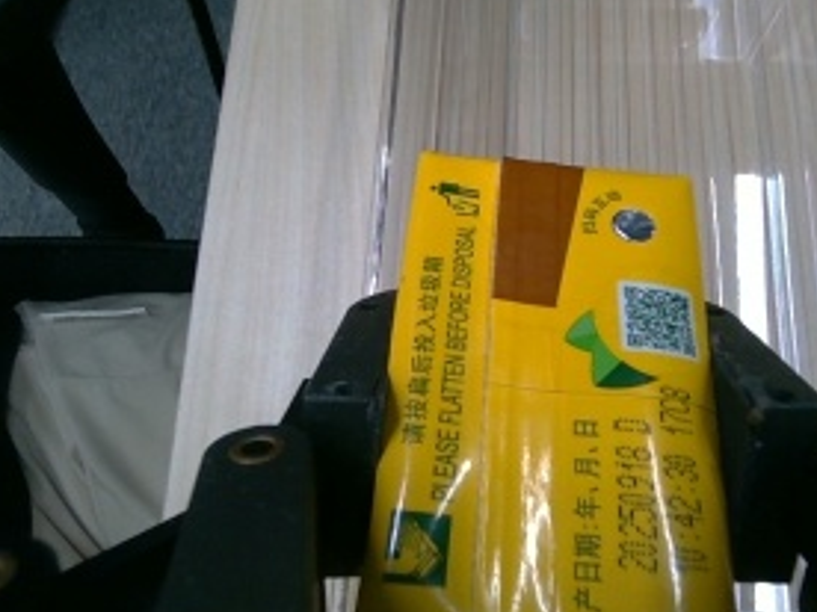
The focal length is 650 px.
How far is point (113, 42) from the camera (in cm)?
101.6
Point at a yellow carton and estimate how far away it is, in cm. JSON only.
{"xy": [552, 545], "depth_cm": 7.1}
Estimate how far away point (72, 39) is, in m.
1.02
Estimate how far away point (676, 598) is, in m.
0.07
